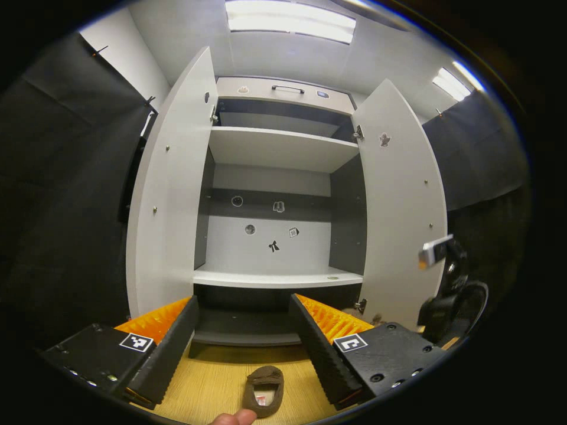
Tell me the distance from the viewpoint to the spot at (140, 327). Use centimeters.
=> I'd say 6.8 cm.
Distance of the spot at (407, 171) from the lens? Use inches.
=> About 14.2 in.
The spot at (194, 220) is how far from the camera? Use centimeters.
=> Roughly 38.9 cm.
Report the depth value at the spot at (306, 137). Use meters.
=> Looks like 0.525 m.
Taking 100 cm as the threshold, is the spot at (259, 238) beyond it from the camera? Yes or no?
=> No.
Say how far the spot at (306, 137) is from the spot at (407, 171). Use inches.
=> Approximately 12.2 in.
